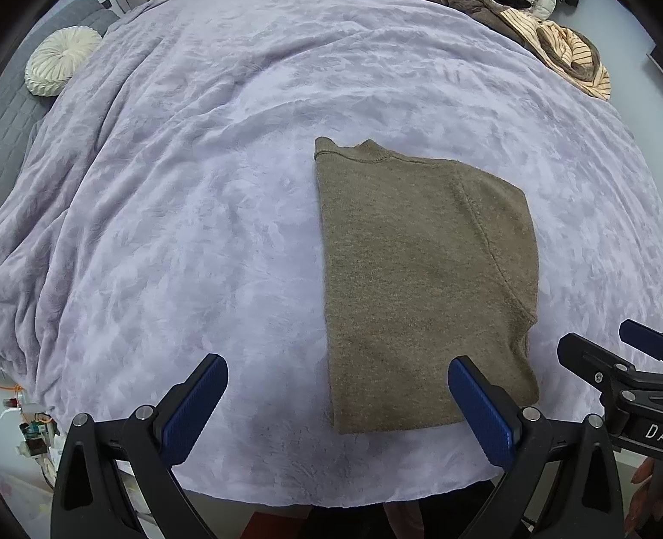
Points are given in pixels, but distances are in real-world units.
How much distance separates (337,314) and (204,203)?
22.2cm

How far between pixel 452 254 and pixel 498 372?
124 millimetres

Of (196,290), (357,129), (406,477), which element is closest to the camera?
(406,477)

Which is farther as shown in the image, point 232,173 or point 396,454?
point 232,173

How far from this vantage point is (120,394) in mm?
234

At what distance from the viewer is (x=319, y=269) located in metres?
0.269

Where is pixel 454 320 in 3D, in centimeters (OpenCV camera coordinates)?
(11.2, 4.6, 21.9)

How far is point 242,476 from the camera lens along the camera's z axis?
8.24 inches

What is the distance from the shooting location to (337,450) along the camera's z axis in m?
0.217

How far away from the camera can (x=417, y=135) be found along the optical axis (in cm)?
31.0

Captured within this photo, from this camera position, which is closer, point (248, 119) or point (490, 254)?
point (490, 254)

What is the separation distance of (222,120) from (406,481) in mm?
533

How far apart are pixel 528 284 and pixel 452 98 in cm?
31.2

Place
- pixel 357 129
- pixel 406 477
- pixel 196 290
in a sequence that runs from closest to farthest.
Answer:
pixel 406 477 → pixel 196 290 → pixel 357 129

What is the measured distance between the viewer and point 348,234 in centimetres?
23.6

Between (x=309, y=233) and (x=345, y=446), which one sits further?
(x=309, y=233)

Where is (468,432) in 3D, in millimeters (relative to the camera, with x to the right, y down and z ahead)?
(144, 170, 212)

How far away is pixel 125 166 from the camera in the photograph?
324mm

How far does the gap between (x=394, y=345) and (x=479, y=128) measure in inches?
13.36

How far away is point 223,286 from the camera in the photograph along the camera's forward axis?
271 millimetres

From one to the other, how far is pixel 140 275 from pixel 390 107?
0.407 metres

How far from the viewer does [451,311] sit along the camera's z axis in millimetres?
221

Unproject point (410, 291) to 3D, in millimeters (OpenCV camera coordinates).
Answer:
(69, 19, 224)
